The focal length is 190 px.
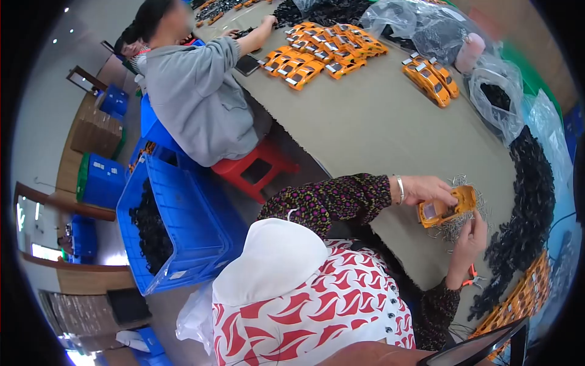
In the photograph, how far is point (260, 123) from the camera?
28.34 inches

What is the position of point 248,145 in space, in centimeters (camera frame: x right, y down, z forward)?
(-19.9, -13.0, 68.7)

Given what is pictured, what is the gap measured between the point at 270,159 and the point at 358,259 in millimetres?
850

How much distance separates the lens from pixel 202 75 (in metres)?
0.417

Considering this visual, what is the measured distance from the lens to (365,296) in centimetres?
20.8

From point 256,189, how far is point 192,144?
1.619ft

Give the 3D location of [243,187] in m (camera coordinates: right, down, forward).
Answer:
(-0.303, 0.044, 0.978)

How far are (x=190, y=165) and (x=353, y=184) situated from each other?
117.3cm

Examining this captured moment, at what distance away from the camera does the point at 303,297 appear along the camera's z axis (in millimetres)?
161

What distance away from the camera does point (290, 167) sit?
117.2 centimetres

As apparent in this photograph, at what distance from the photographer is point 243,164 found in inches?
34.14

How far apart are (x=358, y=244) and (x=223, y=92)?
626mm

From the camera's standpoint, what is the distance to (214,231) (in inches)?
33.11

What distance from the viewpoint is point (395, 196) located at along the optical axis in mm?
312

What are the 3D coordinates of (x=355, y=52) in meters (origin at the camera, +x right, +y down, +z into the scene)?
(0.156, -0.362, 0.433)

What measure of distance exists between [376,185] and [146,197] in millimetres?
1139

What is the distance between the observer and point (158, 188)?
26.21 inches
